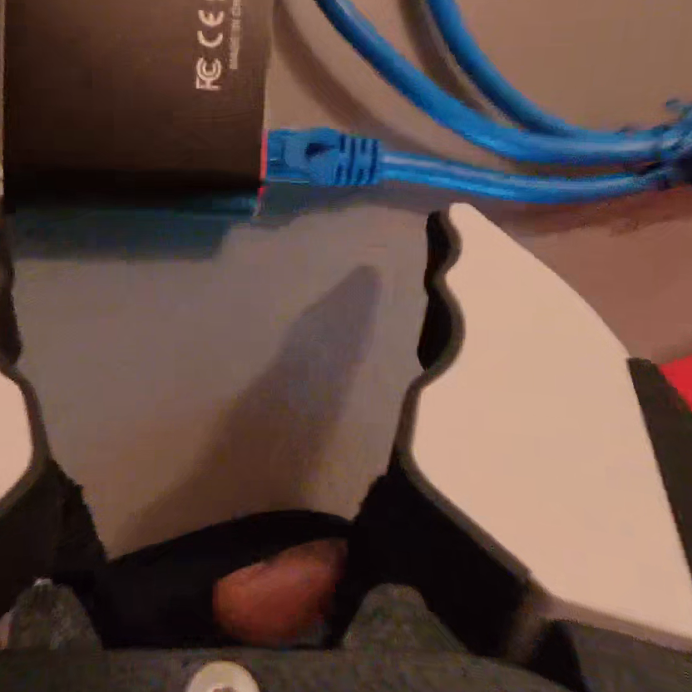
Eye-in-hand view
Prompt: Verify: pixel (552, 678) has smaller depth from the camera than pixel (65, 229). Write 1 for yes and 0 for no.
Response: 1

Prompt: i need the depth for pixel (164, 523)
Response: Roughly 16.1 centimetres from the viewpoint.

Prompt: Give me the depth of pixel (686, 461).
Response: Close to 8.5 centimetres.

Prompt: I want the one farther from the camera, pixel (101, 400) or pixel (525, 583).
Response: Probably pixel (101, 400).

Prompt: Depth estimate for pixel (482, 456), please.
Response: About 8.1 centimetres.

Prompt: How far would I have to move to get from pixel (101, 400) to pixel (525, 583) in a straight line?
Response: approx 10.7 centimetres

